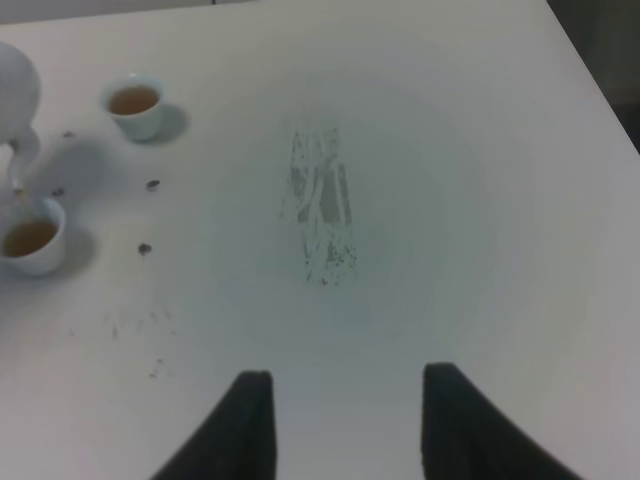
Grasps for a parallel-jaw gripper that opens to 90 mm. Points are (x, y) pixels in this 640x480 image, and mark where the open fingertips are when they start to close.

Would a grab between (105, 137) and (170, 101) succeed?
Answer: Yes

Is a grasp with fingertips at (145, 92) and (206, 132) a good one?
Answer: No

